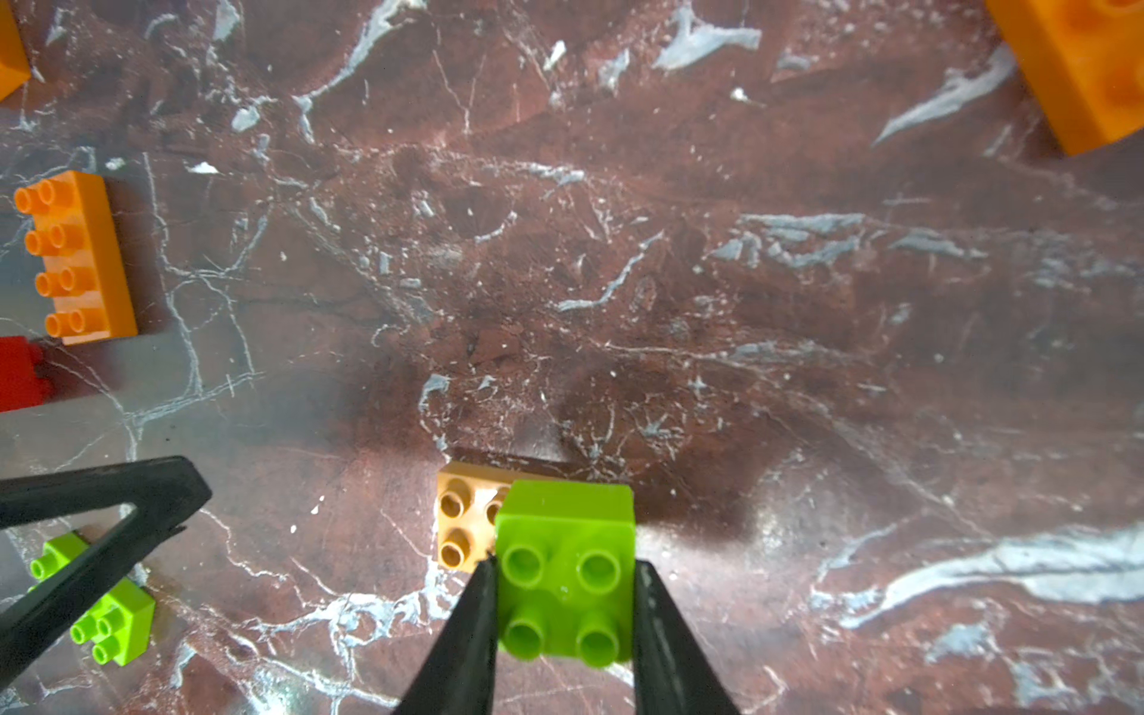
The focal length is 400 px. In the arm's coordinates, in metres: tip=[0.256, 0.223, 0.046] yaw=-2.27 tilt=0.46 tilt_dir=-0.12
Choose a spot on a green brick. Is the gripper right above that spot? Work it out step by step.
Green brick: at (566, 519)
Spot straight below the gripper: (565, 580)
Gap right in the picture ≈ 0.001 m
Gap up in the picture ≈ 0.017 m
Picture right, in the arm's axes = (cos(yaw), sin(yaw)) = (cos(-2.27), sin(-2.27)) = (-0.644, -0.765)
Picture up, in the arm's axes = (-sin(yaw), cos(yaw)) = (0.765, -0.644)
Move = gap right · picture right + gap up · picture up = 0.001 · (-0.644, -0.765) + 0.017 · (0.765, -0.644) = (0.012, -0.012) m
New position = tip + move = (0.256, 0.223) + (0.012, -0.012) = (0.268, 0.211) m
Distance to move = √(0.012² + (-0.012)²) = 0.017 m
Lined up (within 0.02 m)? 0.017 < 0.02, so yes
